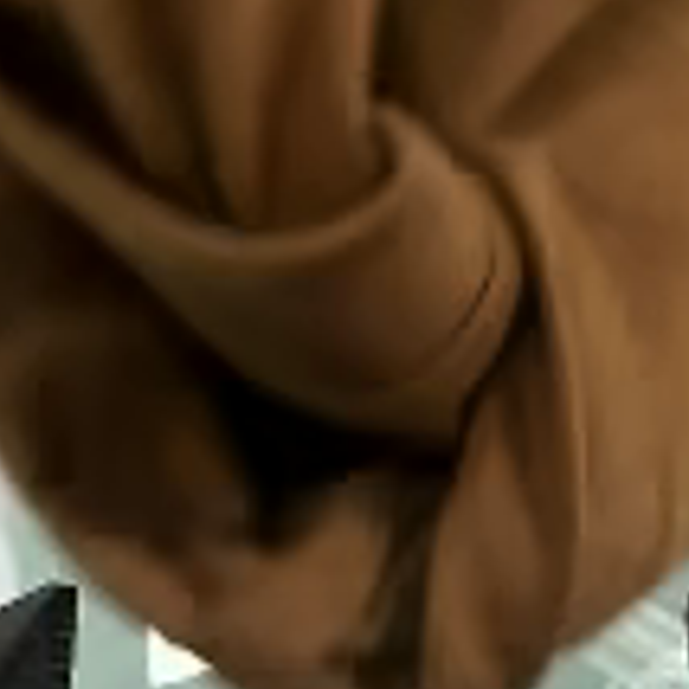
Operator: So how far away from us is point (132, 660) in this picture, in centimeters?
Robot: Around 24.3 cm.
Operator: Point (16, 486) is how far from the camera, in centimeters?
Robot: Point (16, 486) sits about 22.4 cm away.
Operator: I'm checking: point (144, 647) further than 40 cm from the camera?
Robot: no
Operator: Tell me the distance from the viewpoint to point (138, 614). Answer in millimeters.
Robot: 232 mm, roughly.
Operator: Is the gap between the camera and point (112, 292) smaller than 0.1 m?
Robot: no
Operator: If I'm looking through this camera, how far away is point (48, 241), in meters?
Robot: It's about 0.216 m away.
